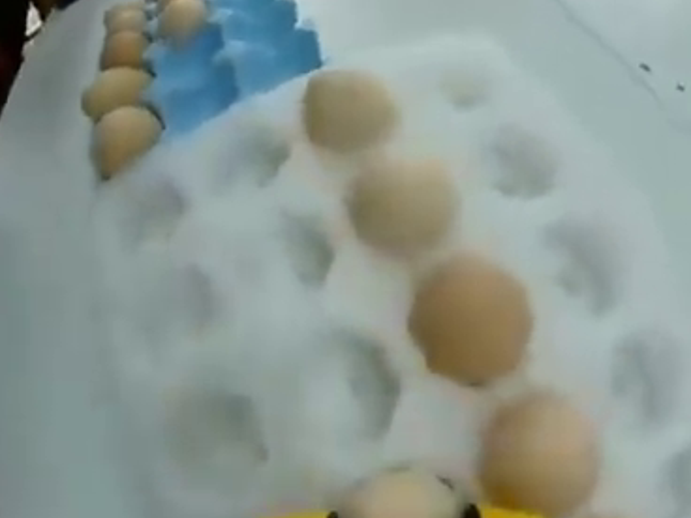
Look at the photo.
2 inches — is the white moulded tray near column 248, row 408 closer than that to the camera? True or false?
false
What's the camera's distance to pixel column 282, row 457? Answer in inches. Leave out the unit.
4.7
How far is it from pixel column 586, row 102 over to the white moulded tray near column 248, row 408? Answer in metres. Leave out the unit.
0.243
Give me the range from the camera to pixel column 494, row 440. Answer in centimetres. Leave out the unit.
10.6
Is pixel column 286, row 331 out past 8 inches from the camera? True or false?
false
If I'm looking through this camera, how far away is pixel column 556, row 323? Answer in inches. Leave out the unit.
4.8
